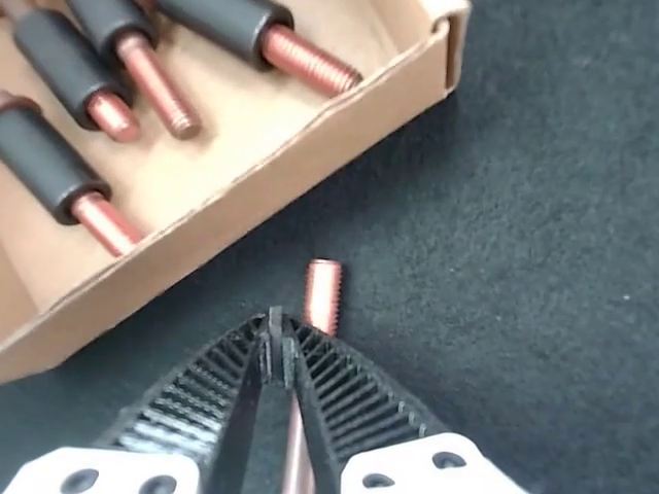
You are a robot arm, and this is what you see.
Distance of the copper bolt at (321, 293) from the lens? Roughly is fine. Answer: 13 cm
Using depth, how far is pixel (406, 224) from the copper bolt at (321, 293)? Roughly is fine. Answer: 3 cm
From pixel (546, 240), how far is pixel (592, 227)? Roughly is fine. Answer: 1 cm
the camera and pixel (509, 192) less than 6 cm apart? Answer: no
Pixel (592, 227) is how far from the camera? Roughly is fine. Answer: 12 cm
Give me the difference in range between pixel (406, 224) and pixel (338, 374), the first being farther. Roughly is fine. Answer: 3 cm
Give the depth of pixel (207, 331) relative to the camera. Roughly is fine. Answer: 15 cm
